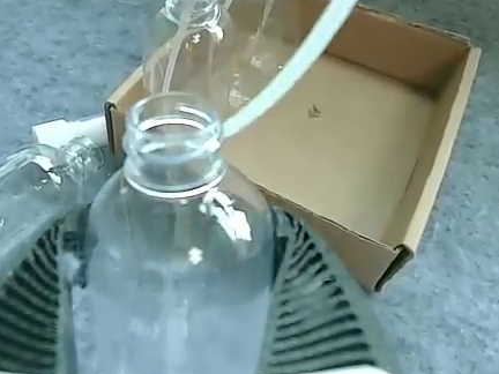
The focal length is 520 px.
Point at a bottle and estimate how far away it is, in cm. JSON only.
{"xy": [179, 246], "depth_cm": 10.6}
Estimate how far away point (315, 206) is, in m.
0.27
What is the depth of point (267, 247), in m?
0.11
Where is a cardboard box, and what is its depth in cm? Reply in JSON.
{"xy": [351, 151], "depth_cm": 29.1}
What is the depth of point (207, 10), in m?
0.21
